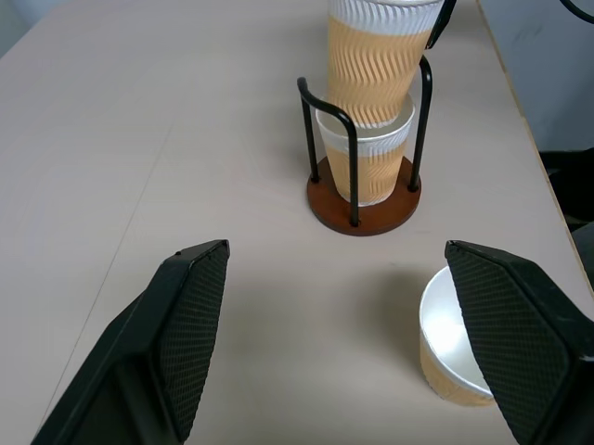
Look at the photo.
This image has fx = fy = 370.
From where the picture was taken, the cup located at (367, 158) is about 26.1 cm away.
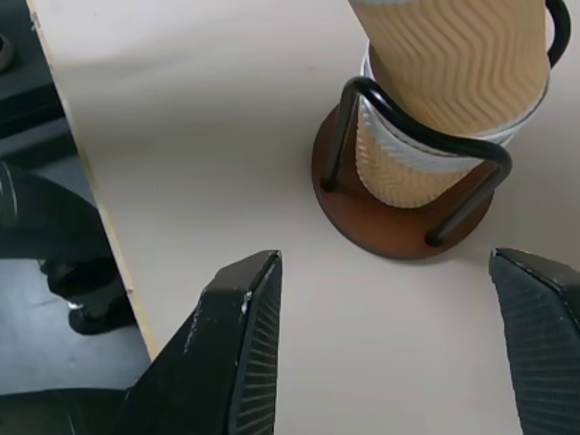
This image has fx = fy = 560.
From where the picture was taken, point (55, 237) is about 56.1 cm away.
